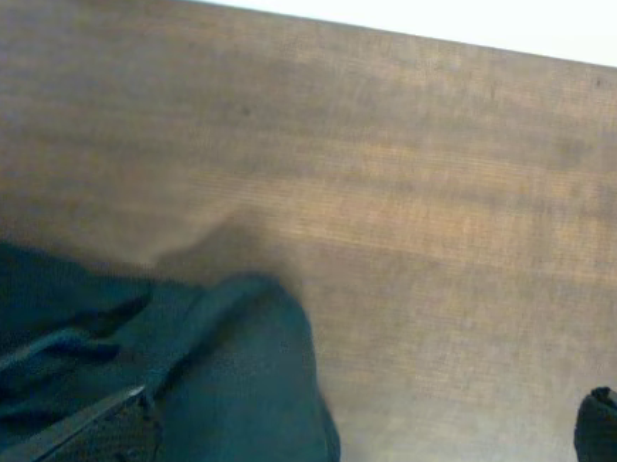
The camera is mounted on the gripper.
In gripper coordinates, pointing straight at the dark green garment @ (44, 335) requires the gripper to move down.
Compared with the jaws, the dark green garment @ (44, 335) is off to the left.
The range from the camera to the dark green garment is 24.0 cm.
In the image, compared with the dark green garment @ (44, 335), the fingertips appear lower.
